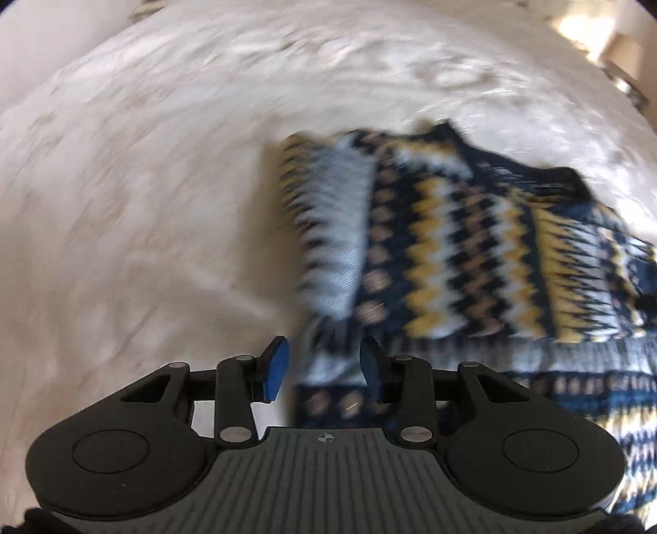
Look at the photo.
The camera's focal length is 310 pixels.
Question: Any white bedspread in view? Answer yes or no.
Answer: yes

Question: Of the two, the spot at 303,304 and the spot at 117,149, which one is farther back?
Answer: the spot at 117,149

